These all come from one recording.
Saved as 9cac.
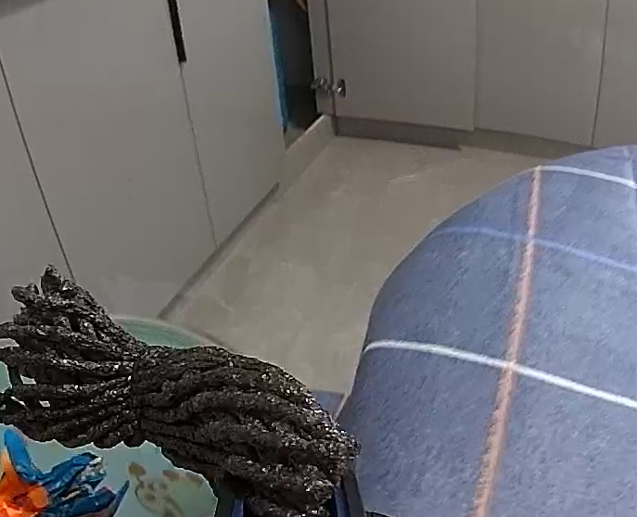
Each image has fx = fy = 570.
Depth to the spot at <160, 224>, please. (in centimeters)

104.7 centimetres

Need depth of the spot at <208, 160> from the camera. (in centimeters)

116.9 centimetres

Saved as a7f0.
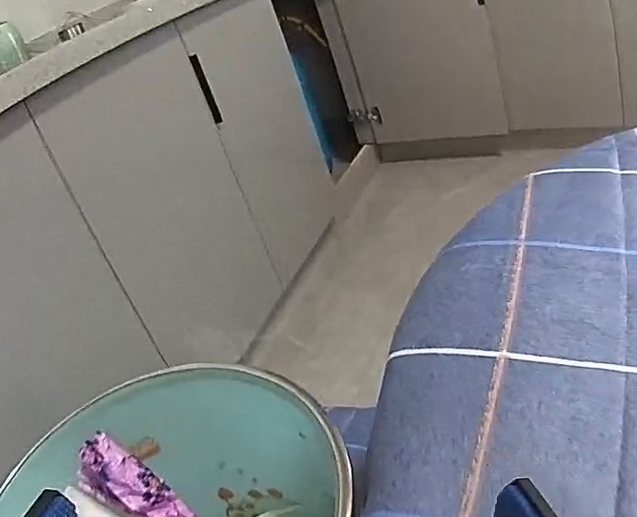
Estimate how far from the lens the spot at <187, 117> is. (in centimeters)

102.5 centimetres

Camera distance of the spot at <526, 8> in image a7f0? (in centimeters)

149.0 centimetres

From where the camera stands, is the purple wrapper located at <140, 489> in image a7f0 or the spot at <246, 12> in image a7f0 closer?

the purple wrapper located at <140, 489> in image a7f0

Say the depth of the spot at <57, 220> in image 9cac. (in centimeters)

78.7 centimetres

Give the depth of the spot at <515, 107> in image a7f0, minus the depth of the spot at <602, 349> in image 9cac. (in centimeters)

147.5 centimetres

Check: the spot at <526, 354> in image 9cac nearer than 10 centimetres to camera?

no

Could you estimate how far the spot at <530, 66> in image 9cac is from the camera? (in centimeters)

155.6 centimetres

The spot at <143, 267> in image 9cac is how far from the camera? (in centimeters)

101.7 centimetres

